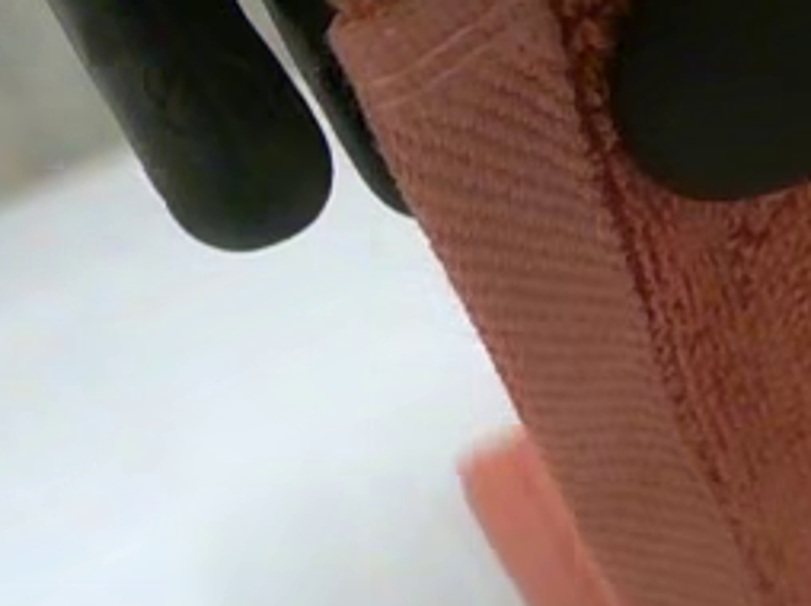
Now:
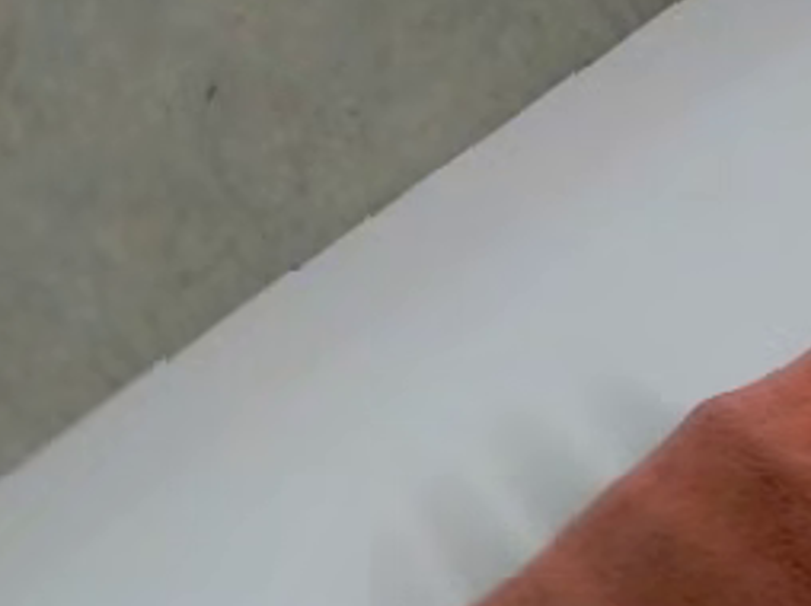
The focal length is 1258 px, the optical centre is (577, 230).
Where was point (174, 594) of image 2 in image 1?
[333, 255]
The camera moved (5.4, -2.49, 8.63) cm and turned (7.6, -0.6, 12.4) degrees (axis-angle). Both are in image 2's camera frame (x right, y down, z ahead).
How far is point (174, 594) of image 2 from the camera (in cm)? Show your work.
Match in image 1: (333, 255)
Lens distortion: small
Without the rotation = (333, 255) rotated by (-7.6, 0.6, -12.4) degrees = (373, 473)
Parallax in x = 373 - 174 = 199 px
Pixels from centre = 373 - 577 = -204 px
Depth = (focal length * move right - pixels from centre * move ahead) / parallax = (1258 * 5.4 - (-204) * 8.63) / 199 = (6793.2 - (-1760.52)) / 199 = 8553.72 / 199 = 43.0 cm
